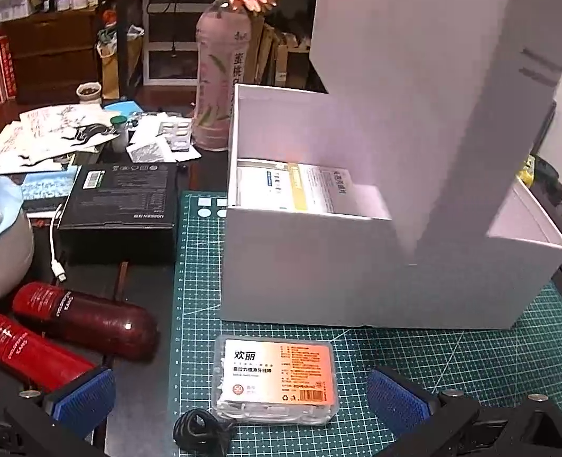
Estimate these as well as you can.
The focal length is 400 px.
depth of the spot at pixel (265, 163)
around 44.3 centimetres
Using depth, how far is the green gridded cutting mat at (482, 363) from the deep white cardboard storage box at (376, 273)?
around 14.4 centimetres
What's the straight distance from the spot at pixel (255, 135) over to the spot at pixel (319, 224)?
around 21.5 centimetres
Distance of the green gridded cutting mat at (482, 363) from the lens?
around 30.4 centimetres
distance camera the deep white cardboard storage box at (376, 273)
around 27.5 centimetres
Is the spot at pixel (319, 224) more distant from the camera than 13 centimetres? Answer yes or no.
yes
Depth to the spot at pixel (263, 436), please.
around 23.3 centimetres
